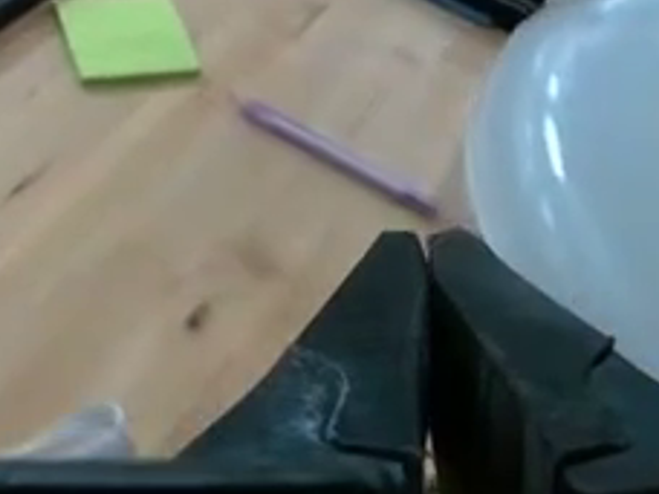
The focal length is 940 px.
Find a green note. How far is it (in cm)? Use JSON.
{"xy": [125, 30], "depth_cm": 58.4}
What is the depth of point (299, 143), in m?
0.555
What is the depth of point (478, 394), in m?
0.078
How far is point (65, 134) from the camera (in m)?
0.514
